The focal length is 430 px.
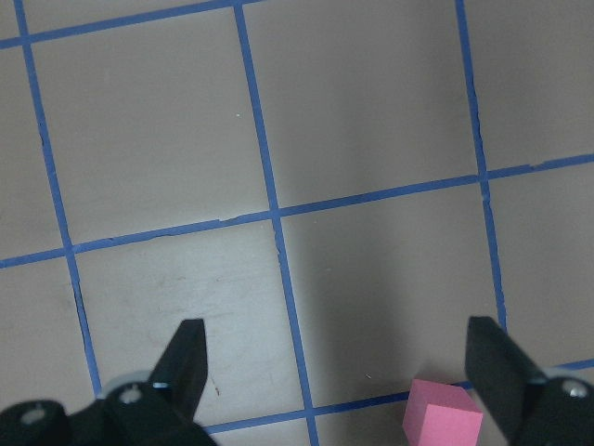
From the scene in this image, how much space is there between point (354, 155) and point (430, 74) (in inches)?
4.80

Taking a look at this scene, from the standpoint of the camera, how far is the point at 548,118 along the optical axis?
0.48 meters

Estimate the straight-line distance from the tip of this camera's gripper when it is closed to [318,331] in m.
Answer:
0.35

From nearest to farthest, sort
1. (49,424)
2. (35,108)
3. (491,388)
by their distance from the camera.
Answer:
(49,424) → (491,388) → (35,108)

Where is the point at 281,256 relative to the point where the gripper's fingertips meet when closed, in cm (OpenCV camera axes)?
(-3.8, 0.2, 33.6)

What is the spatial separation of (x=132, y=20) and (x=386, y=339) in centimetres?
45.7

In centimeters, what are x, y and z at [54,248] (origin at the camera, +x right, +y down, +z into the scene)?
(-28.5, 3.1, 49.3)

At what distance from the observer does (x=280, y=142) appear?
1.592 ft

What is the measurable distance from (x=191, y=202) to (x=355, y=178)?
186mm

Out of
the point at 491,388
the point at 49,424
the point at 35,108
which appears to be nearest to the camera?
the point at 49,424

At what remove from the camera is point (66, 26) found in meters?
0.47

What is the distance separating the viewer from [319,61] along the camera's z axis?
47.9 cm

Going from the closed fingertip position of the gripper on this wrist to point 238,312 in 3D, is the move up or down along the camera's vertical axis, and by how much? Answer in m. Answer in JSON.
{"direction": "down", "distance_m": 0.066}

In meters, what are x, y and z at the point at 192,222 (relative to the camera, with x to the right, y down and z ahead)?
(-0.127, 0.001, 0.492)

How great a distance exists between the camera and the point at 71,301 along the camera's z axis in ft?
1.63

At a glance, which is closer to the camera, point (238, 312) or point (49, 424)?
point (49, 424)

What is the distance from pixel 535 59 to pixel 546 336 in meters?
0.32

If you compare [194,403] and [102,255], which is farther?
[102,255]

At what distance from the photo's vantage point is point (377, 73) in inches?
18.91

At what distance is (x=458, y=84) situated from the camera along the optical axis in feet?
1.58

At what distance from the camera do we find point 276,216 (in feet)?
1.61

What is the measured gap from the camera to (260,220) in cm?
49.2

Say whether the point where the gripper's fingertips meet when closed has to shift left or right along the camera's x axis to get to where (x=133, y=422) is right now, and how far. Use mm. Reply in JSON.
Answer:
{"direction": "left", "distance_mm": 47}

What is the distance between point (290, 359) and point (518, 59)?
0.42 meters

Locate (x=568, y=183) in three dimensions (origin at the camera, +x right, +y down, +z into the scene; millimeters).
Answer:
(299, -43, 491)

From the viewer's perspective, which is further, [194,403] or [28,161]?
[28,161]

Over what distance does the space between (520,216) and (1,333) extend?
612 millimetres
